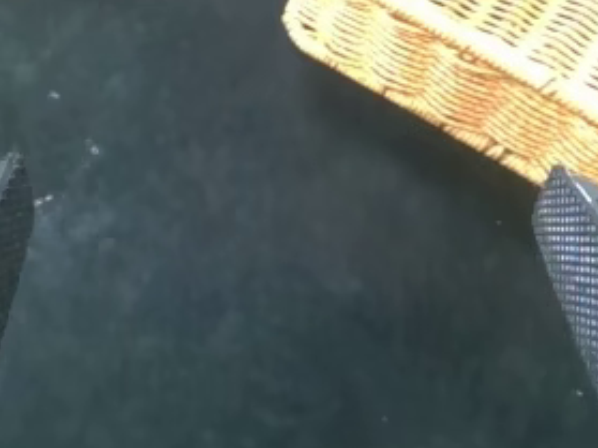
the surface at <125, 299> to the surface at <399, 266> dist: 12 cm
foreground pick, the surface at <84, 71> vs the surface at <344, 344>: The surface at <344, 344>
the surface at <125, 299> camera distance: 31 cm
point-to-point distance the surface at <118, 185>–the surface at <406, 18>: 15 cm
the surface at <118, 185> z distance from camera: 33 cm
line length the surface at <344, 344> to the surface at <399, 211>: 7 cm
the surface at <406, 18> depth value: 29 cm
